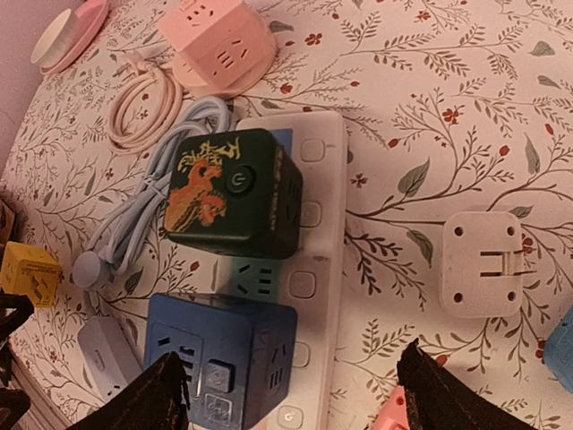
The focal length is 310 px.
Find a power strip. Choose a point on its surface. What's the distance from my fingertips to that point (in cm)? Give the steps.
Where the fingertips would meet: pixel (291, 369), depth ≈ 9.3 cm
Power strip: pixel (313, 136), depth ≈ 19.3 cm
Ahead = object depth - fingertip depth = 19.3 - 9.3 = 10.0 cm
Right of the fingertips ≈ 1.5 cm
Down from the fingertips ≈ -10.2 cm
Straight-line distance = √(ahead² + right² + down²) = √(10.0² + 1.5² + (-10.2)²) = 14.4 cm
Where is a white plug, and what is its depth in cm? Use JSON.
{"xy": [482, 264], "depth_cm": 15.5}
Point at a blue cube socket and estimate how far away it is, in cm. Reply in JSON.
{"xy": [234, 342], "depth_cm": 11.6}
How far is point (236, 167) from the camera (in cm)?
13.3
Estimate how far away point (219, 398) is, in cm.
11.2
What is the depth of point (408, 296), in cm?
18.0
